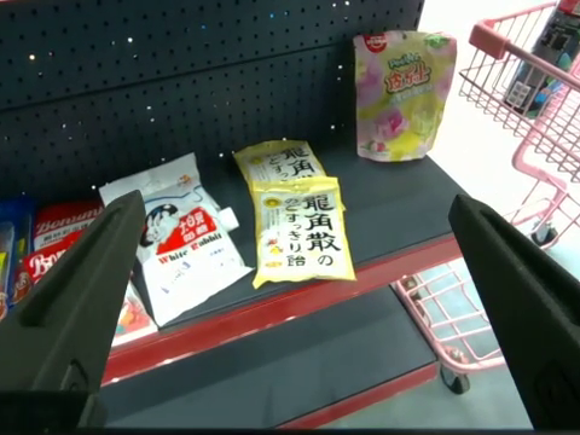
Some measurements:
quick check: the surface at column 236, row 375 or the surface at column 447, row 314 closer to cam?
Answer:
The surface at column 236, row 375.
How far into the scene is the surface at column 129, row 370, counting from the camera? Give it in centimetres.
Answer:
Approximately 46 cm.
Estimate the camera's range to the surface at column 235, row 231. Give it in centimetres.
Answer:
Approximately 57 cm.
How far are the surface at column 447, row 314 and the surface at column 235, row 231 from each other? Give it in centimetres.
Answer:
They're about 70 cm apart.
